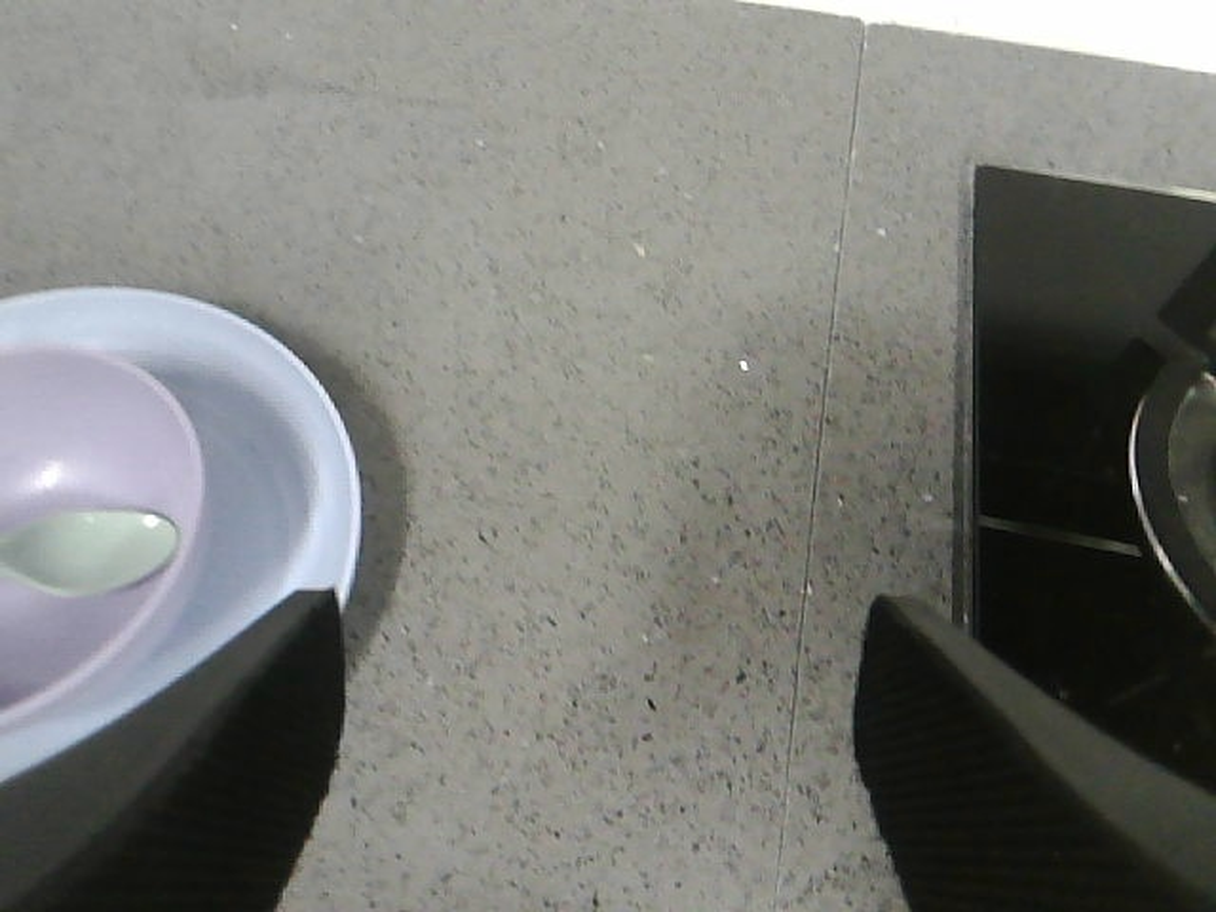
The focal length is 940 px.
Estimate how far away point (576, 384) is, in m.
0.398
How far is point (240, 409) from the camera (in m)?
0.372
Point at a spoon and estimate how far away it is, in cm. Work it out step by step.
Position in the image: (78, 551)
Opposite edges: (89, 512), (89, 595)
Size in the image = 595 − 512 = 83 px
Real size ≈ 3.0 cm
Distance = focal length × real size / size in the image = 940 × 3.0 / 83 = 34.0 cm
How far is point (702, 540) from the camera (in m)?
0.361
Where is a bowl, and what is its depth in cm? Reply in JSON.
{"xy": [99, 437], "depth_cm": 34.0}
